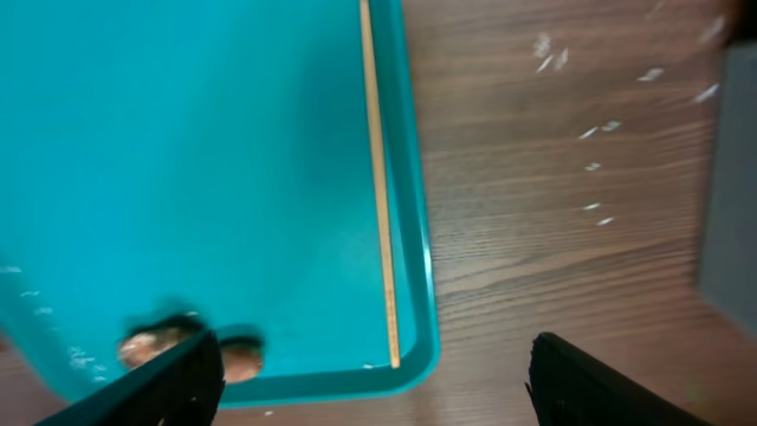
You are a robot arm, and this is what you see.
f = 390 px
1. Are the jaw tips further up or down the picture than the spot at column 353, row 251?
Down.
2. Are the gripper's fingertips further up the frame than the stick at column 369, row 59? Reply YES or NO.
NO.
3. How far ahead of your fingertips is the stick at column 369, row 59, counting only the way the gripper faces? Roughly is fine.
Approximately 13 cm.
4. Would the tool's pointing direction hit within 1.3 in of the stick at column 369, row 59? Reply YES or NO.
NO
